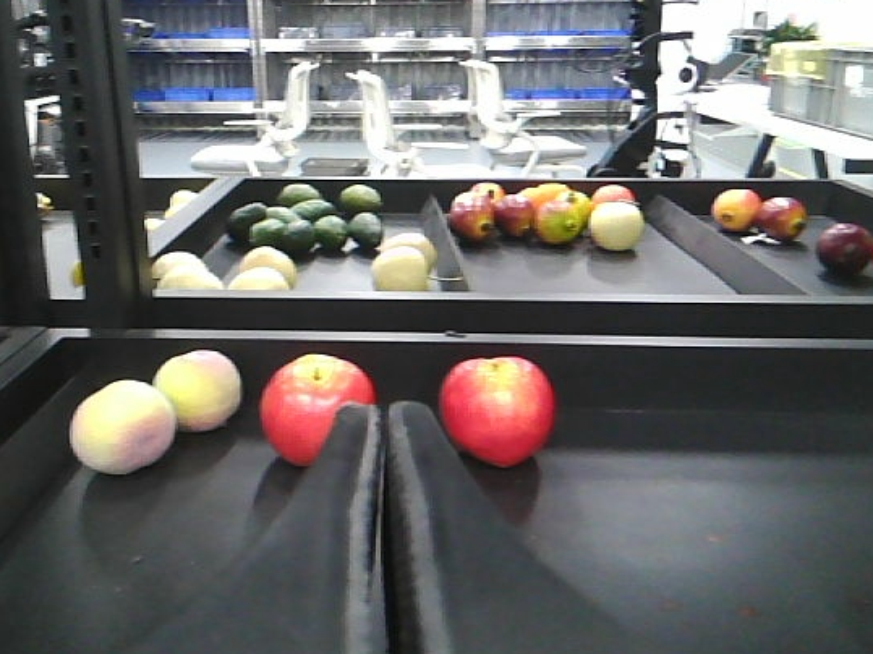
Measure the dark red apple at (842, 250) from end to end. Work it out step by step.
Real size ≈ 7.8 cm
Endpoints: (826, 267), (865, 228)
Size in pixels = √((865 − 826)² + (267 − 228)²) = 55 px
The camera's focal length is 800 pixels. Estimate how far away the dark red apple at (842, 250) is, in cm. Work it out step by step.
Depth = focal length × real size / size in pixels = 800 × 7.8 / 55 = 113.5 cm
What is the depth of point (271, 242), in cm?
128.9
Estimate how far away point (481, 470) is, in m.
0.69
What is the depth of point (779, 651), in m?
0.49
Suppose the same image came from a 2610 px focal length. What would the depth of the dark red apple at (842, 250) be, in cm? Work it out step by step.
Depth = focal length × real size / size in pixels = 2610 × 7.8 / 55 = 370.1 cm
